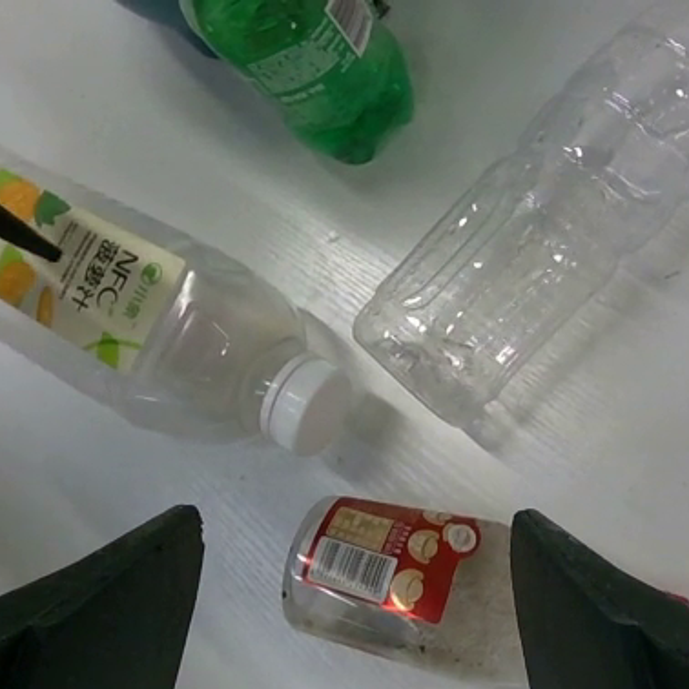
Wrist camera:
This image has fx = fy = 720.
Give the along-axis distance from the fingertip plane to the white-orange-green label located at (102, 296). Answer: Around 14.4 cm.
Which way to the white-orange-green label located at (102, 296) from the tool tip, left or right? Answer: Left.
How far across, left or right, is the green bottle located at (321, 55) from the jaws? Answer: 1.7 cm left.
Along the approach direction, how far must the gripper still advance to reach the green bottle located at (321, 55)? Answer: Around 19.5 cm.
